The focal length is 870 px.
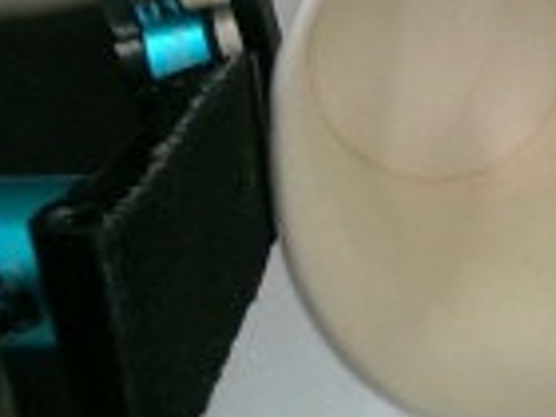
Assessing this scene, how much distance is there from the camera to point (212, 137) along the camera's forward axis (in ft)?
0.30

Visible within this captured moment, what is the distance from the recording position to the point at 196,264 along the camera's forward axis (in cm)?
8.7

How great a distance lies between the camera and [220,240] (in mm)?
92

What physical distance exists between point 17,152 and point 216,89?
28.2cm

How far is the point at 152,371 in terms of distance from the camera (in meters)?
0.08

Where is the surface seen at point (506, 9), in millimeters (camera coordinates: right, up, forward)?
(37, 32, 135)

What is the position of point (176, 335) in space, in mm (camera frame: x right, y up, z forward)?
(-9, -11, 84)

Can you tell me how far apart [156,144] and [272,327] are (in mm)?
128

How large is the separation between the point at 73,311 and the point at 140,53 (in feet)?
0.22

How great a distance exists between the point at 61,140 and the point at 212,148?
0.28 metres

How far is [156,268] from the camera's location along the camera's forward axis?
0.08 metres

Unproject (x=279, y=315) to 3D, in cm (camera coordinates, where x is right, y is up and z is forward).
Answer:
(0.1, -2.5, 20.9)

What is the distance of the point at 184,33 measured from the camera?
131 mm

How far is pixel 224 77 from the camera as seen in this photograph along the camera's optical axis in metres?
0.10

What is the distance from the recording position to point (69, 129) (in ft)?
1.20

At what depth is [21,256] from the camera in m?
0.09

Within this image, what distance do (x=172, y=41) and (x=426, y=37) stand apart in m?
0.04
